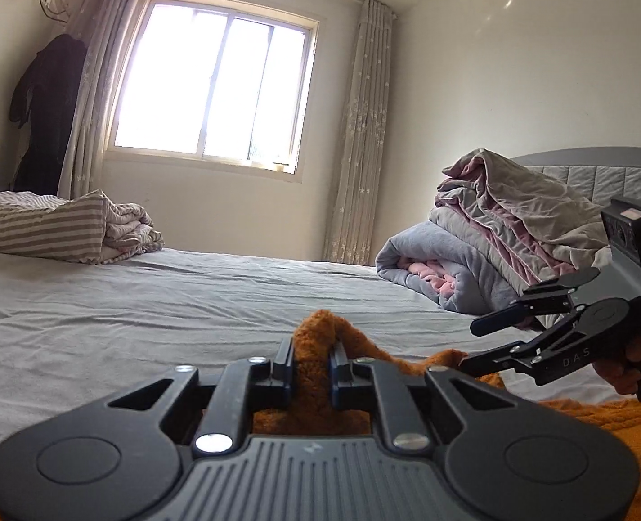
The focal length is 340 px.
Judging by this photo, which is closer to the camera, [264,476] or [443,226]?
[264,476]

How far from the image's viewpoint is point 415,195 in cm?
207.5

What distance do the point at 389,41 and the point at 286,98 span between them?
0.986 m

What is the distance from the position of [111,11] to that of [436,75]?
7.276ft

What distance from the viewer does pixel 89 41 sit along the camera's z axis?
140.6cm

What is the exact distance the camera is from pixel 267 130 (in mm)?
2295

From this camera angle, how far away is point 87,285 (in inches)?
20.19

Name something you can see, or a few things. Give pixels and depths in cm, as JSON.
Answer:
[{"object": "orange sweater", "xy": [317, 346], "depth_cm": 12.0}, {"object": "bed", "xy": [137, 305], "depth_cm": 47.1}]

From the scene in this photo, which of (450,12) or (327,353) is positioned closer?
(327,353)

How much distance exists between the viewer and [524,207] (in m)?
0.717

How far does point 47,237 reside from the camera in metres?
0.582

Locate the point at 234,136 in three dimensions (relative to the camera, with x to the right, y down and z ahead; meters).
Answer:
(-0.608, -0.884, 2.209)

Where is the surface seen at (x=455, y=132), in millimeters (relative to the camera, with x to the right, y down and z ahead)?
(803, -757, 1766)

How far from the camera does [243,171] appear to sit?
2154 mm

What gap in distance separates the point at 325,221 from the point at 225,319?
6.383 ft

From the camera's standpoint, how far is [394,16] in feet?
7.447

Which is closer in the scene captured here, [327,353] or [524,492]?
[524,492]

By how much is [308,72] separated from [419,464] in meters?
2.589
